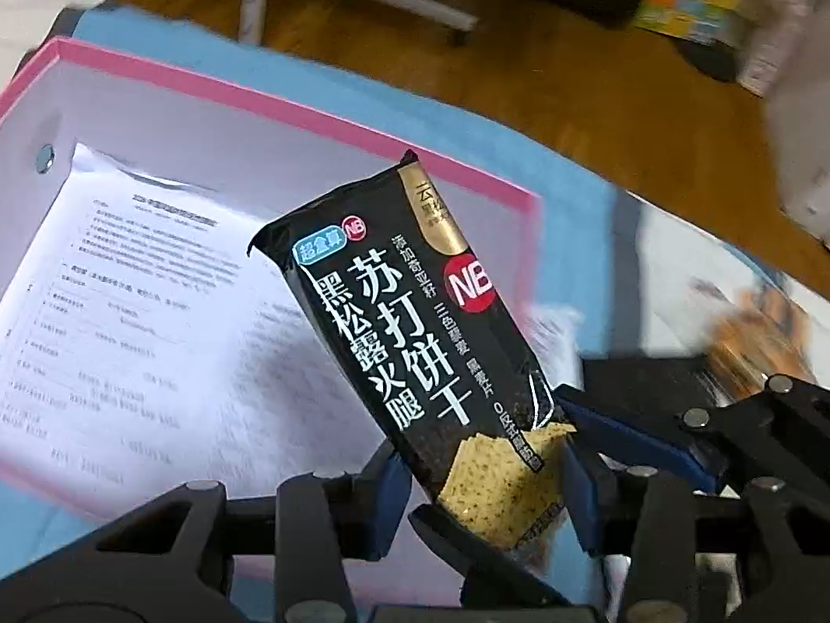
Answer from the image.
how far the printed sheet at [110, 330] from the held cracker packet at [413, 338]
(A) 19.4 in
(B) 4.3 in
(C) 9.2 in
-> (C) 9.2 in
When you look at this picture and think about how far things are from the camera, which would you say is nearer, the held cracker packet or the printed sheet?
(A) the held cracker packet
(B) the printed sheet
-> (A) the held cracker packet
